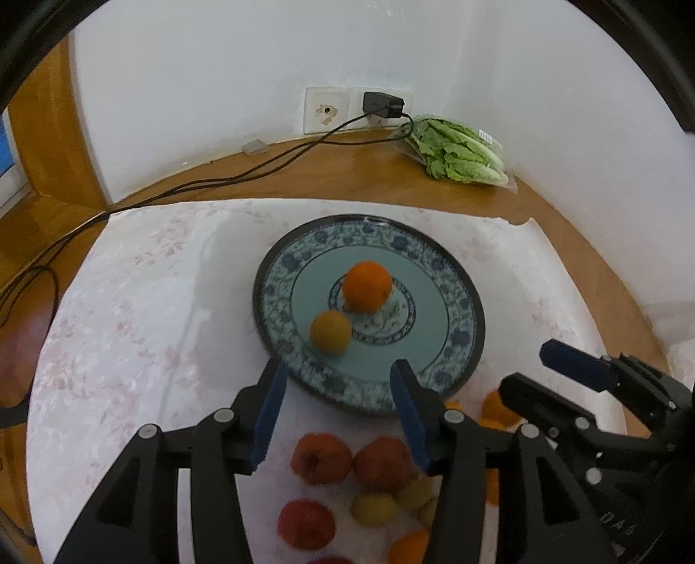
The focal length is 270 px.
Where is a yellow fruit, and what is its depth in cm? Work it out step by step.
Location: (331, 329)
Opposite edges: (312, 322), (350, 341)
Span in the image = sqrt((350 - 312)^2 + (341 - 322)^2) = 42 px
Physical span: about 2.6 cm
Distance from the camera = focal length * physical span / span in the image = 270 * 2.6 / 42 = 16.7 cm
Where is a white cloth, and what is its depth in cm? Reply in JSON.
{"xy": [153, 337], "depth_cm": 16.1}
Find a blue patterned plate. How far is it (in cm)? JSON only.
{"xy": [430, 322], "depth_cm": 19.5}
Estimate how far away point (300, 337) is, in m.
0.173
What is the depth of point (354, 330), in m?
0.184
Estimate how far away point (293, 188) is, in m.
0.299
